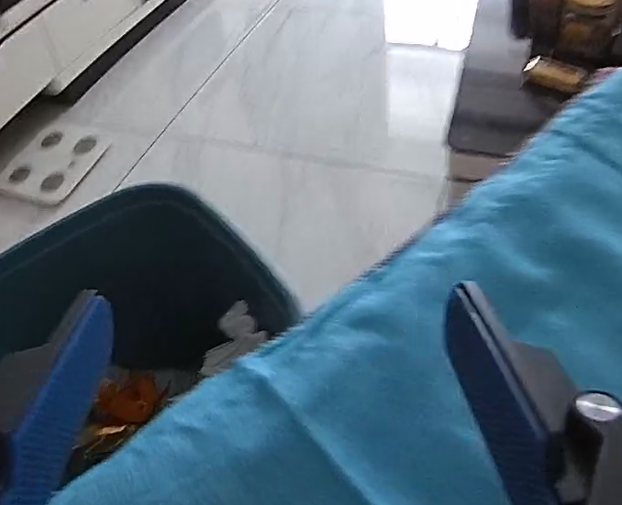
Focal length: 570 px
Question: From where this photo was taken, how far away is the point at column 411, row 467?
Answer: About 18.9 centimeters.

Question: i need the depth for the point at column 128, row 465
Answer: About 19.7 centimeters.

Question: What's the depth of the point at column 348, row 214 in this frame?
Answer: About 128.6 centimeters.

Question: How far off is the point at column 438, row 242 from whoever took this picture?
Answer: About 25.5 centimeters.

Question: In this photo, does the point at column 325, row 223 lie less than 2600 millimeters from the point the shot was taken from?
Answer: Yes.

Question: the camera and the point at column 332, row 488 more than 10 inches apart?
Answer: No.

